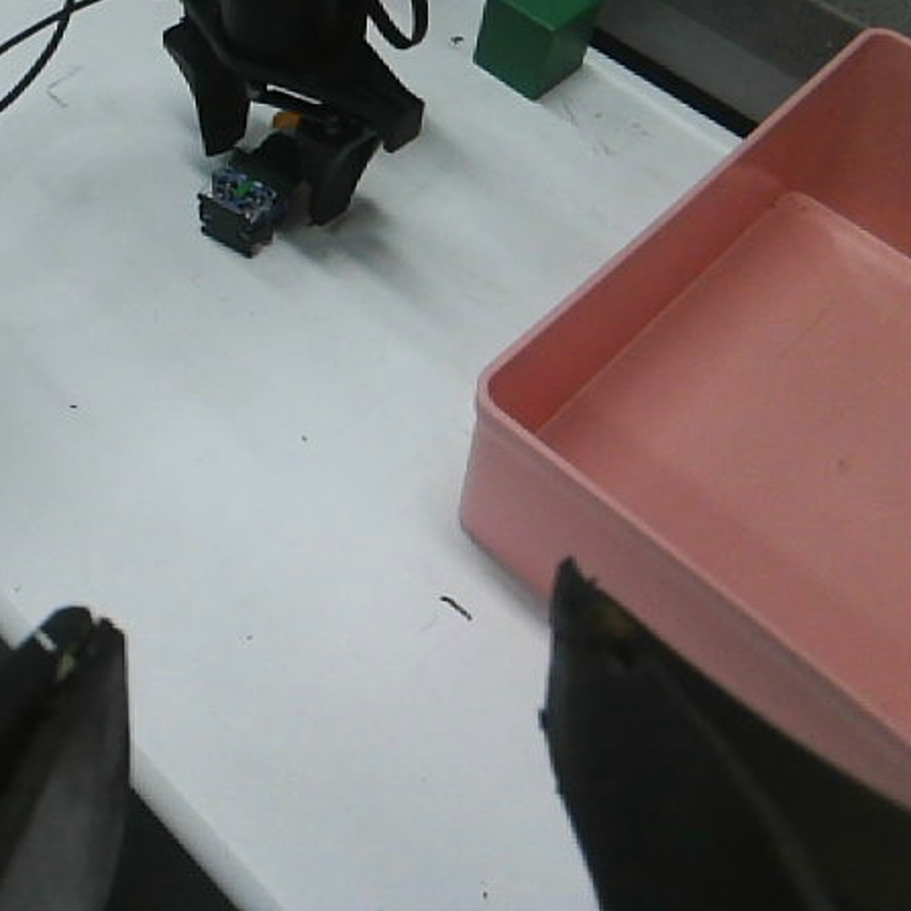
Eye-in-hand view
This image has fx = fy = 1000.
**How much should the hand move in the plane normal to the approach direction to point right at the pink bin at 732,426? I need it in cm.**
Right by 19.1 cm, then down by 10.7 cm

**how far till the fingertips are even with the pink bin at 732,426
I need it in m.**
Approx. 0.341 m

